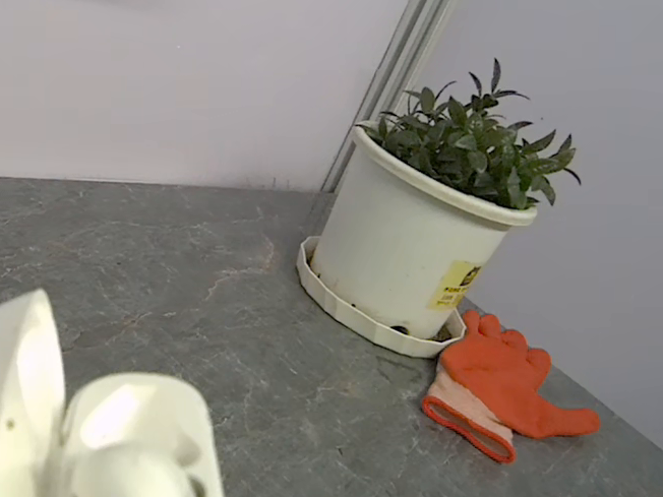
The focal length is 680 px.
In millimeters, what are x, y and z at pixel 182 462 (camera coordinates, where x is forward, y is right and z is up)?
(83, -19, -25)

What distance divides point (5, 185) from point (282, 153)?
404mm

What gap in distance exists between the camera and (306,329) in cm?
61.3

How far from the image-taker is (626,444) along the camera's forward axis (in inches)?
28.32

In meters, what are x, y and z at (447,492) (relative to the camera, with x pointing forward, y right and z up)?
(0.520, 0.069, -0.155)

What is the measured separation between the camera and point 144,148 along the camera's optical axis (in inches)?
28.47

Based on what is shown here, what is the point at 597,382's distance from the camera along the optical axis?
84.9 centimetres

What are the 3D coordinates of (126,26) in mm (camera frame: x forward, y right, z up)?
(637, -199, 203)

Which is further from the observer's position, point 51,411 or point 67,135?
point 67,135

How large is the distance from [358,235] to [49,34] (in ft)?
1.078

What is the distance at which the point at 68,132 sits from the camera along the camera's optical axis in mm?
639

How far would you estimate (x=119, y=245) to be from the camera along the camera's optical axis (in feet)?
1.892

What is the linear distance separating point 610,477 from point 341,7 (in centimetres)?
51.8

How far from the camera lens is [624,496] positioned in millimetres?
634

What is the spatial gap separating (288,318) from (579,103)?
1.409 feet

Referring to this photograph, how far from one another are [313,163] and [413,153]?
344 millimetres

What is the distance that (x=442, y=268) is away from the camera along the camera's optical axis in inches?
25.25

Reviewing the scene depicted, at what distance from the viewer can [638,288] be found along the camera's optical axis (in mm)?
825

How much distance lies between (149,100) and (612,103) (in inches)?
19.01
